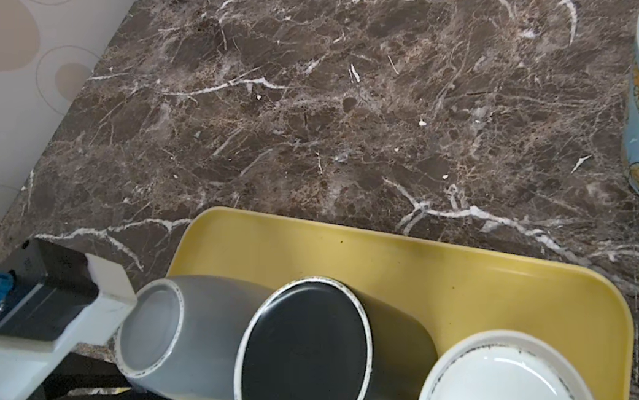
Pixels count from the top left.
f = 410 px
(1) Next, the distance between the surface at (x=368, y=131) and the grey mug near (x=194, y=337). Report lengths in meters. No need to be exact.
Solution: 0.21 m
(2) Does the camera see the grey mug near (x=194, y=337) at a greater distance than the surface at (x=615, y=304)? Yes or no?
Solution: Yes
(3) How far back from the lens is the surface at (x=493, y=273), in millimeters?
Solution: 261 mm
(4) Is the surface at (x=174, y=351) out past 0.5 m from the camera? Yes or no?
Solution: No
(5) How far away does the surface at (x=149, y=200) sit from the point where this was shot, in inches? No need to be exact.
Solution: 20 in
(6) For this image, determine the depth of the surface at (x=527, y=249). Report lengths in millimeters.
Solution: 258 mm
